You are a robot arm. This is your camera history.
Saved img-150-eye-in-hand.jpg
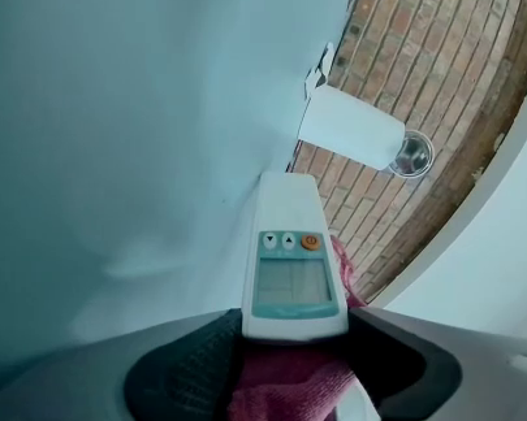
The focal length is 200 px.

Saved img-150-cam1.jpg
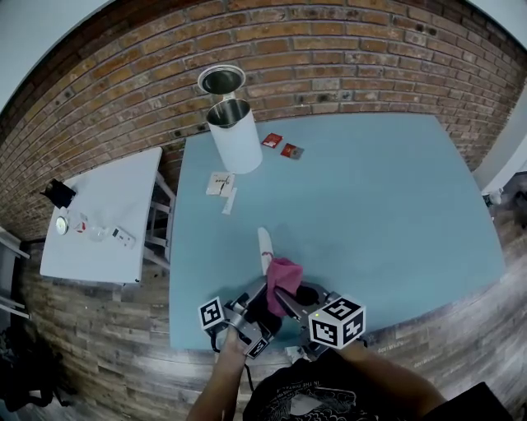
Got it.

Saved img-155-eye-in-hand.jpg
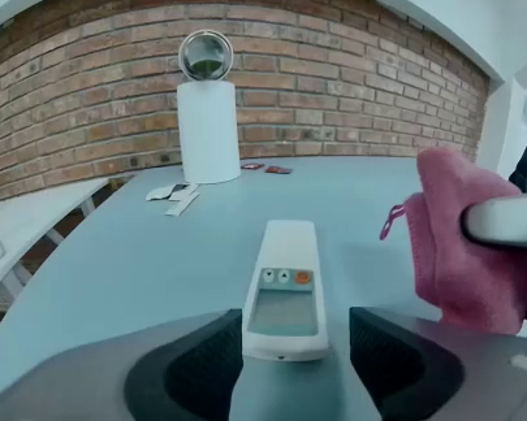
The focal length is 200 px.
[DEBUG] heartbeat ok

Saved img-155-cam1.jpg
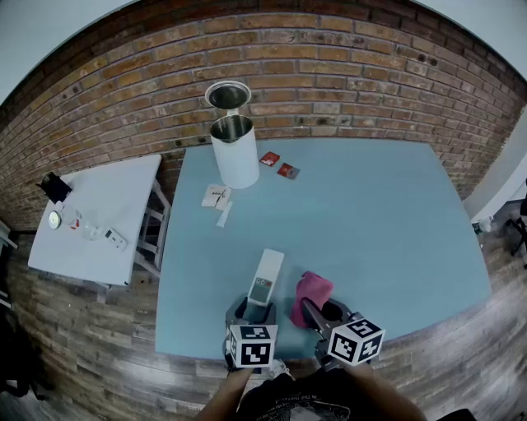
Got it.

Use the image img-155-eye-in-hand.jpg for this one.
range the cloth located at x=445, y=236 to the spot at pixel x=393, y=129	90.5 cm
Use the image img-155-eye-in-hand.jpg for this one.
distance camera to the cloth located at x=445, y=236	8.4 cm
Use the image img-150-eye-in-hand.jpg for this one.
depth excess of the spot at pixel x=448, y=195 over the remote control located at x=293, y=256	45.4 cm
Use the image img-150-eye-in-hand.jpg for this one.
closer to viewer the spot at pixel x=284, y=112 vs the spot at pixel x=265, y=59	the spot at pixel x=265, y=59
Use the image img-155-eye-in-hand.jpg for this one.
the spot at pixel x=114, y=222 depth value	28.7 cm
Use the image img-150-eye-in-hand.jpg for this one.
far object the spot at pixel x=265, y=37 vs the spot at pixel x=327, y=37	the spot at pixel x=327, y=37
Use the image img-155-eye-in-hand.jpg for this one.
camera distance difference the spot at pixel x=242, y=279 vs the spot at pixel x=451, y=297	10.2 cm
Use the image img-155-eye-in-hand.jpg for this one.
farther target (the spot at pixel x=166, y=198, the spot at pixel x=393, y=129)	the spot at pixel x=393, y=129
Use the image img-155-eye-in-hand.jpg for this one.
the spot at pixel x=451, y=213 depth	8.4 cm
